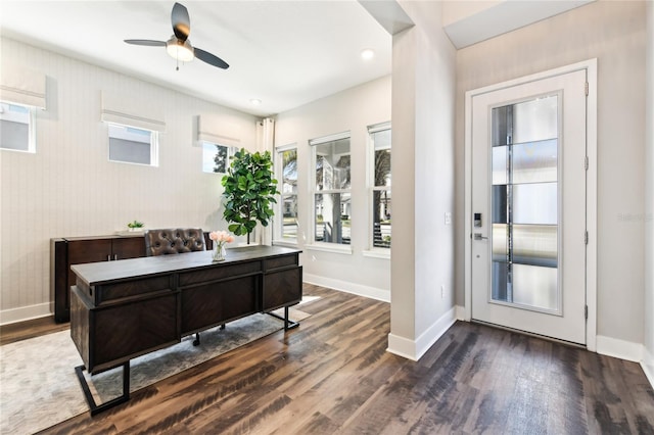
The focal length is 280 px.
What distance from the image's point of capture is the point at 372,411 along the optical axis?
1689mm

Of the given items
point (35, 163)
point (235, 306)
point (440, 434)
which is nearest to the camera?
point (440, 434)

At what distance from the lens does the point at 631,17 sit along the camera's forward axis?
224cm

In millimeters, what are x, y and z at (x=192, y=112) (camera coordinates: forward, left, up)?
(4551, 2194, 1710)

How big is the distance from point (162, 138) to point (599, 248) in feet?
17.6

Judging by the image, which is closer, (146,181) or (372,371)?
(372,371)

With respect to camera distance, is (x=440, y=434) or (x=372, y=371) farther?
(x=372, y=371)

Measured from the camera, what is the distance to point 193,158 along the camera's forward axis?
4590mm

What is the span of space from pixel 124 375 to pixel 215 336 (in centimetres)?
95

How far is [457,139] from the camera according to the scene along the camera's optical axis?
10.1ft

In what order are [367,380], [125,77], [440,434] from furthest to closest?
[125,77] > [367,380] > [440,434]

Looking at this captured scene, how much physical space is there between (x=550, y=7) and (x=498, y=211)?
1.85 meters

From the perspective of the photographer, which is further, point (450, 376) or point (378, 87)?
point (378, 87)

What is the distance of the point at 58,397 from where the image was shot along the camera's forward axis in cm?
181

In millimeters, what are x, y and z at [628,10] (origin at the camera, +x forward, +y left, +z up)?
(2248, -2435, 1669)

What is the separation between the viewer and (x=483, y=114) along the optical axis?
2920 millimetres

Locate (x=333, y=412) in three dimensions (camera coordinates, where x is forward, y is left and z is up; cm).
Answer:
(168, -4, -118)

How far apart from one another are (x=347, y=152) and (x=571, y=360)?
11.4 ft

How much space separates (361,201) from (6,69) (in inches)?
169

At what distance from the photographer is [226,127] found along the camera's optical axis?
16.2 feet

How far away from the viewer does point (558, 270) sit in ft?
8.37

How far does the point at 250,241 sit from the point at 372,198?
258 cm

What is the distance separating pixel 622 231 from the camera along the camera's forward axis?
90.0 inches
